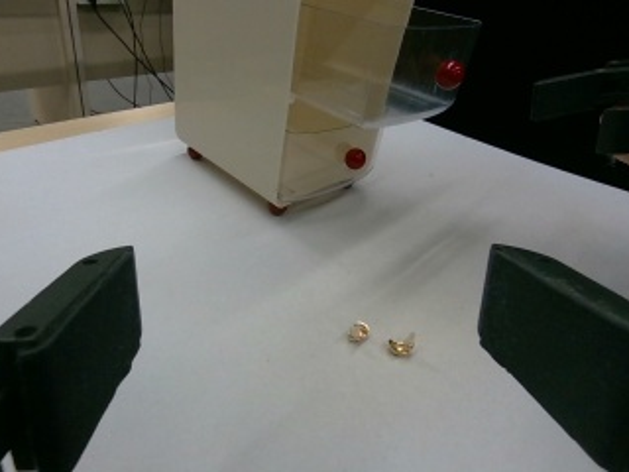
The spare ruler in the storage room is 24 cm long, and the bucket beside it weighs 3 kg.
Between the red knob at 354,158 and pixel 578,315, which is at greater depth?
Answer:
the red knob at 354,158
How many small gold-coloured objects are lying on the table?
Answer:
There are two small gold-coloured objects on the table.
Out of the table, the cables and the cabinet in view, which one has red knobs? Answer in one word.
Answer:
Cabinet
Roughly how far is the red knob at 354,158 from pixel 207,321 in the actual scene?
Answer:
roughly 17.8 centimetres
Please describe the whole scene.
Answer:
A cream-coloured unit with clear drawers stands on a white tabletop, with its upper drawer open. Small shiny gold-coloured items lie in front of it, between dark gripper fingers at the sides of the view. Some dark cables hang in the background.
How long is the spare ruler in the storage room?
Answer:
The spare ruler is 24 cm long.
